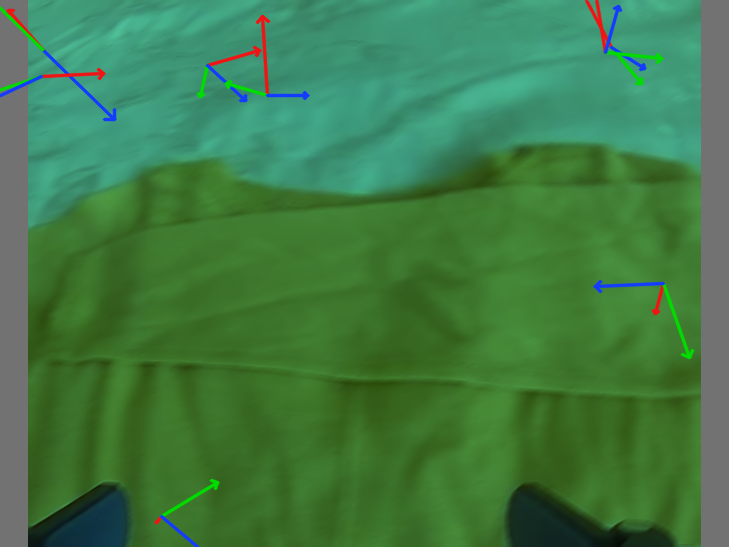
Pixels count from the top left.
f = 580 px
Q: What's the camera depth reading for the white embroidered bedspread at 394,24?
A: 17.0 inches
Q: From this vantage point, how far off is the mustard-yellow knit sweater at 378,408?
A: 9.2 inches
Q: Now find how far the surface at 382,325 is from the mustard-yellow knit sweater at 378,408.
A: 1.6 inches
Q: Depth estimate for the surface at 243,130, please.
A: 14.6 inches
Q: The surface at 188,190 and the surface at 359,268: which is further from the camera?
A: the surface at 188,190
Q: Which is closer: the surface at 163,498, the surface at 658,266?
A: the surface at 163,498
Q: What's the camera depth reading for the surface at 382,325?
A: 10.3 inches
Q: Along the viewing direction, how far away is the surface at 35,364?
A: 11.0 inches
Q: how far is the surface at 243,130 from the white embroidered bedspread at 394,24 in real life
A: 6.2 inches
